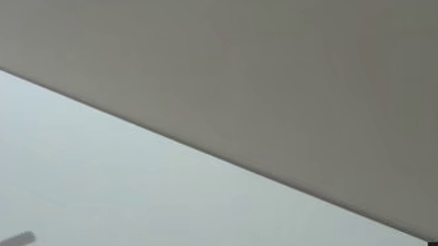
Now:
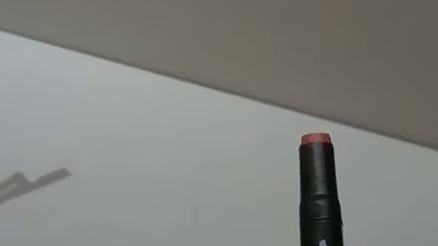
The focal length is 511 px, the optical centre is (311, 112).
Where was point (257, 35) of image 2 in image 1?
[243, 106]
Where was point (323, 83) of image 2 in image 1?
[308, 160]
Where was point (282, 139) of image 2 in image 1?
[261, 214]
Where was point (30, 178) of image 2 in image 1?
out of view
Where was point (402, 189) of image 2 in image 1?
out of view
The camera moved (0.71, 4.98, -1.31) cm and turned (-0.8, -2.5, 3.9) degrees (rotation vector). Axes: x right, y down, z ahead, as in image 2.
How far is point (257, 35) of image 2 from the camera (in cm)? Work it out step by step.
Match in image 1: (243, 106)
Lens distortion: small
With the camera's turn undone = (243, 106) rotated by (0.8, 2.5, -3.9) degrees = (265, 103)
Parallax in y = 103 − 35 = 68 px
Pixels from centre = 103 − 112 = -9 px
Depth = (focal length × move down − pixels from centre × move ahead) ÷ parallax = (511 × 4.98 − (-9) × (-1.31)) ÷ 68 = (2544.78 − 11.79) ÷ 68 = 2532.99 ÷ 68 = 37.2 cm
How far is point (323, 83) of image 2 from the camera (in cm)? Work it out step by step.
Match in image 1: (308, 160)
Lens distortion: small
With the camera's turn undone = (308, 160) rotated by (0.8, 2.5, -3.9) degrees = (333, 152)
Parallax in y = 152 − 83 = 69 px
Pixels from centre = 152 − 112 = 40 px
Depth = (focal length × move down − pixels from centre × move ahead) ÷ parallax = (511 × 4.98 − 40 × (-1.31)) ÷ 69 = (2544.78 − (-52.4)) ÷ 69 = 2597.18 ÷ 69 = 37.6 cm
